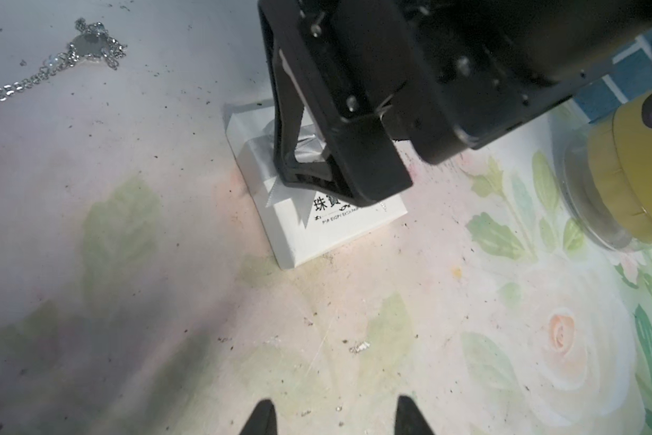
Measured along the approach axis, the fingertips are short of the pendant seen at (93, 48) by 11.4 centimeters.
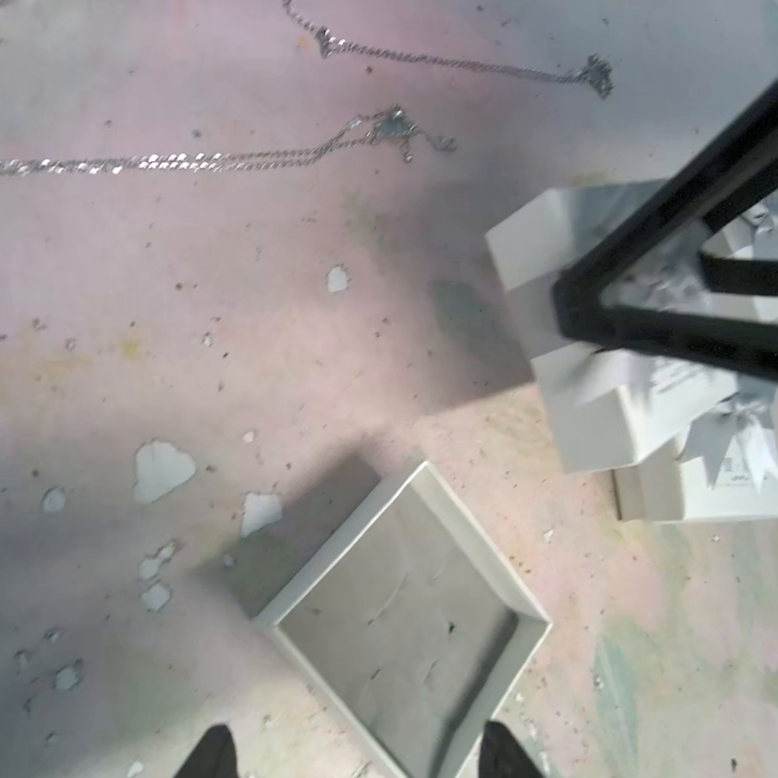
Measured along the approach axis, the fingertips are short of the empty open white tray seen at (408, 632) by 7.4 centimeters.
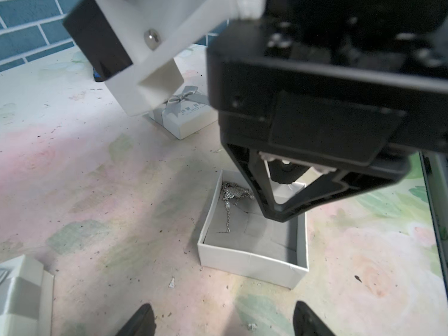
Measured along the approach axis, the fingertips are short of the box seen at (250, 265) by 3.8 centimeters.
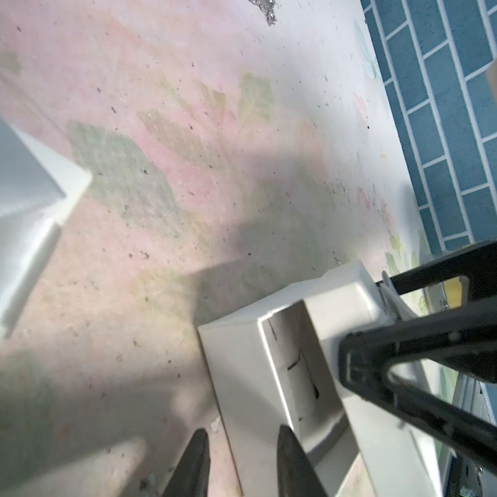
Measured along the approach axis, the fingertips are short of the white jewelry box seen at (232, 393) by 1.4 centimeters.
